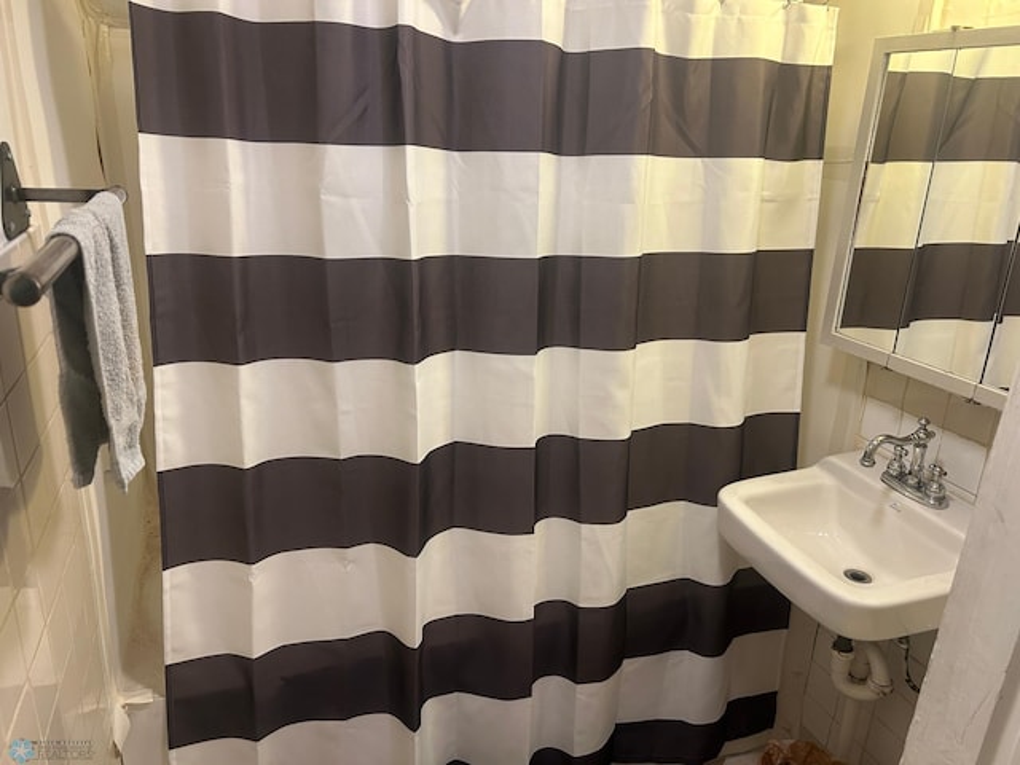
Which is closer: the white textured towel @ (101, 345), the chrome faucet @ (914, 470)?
the white textured towel
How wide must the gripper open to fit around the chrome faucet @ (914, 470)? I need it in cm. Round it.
17 cm
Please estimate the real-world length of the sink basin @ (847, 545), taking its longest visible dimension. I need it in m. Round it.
0.43 m
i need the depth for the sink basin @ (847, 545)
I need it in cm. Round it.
182 cm
